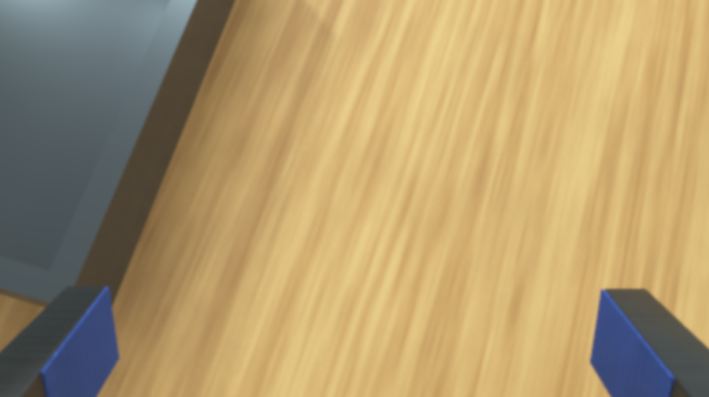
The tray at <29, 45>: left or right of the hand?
Left.

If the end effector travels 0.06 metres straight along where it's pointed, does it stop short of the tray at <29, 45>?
Yes.

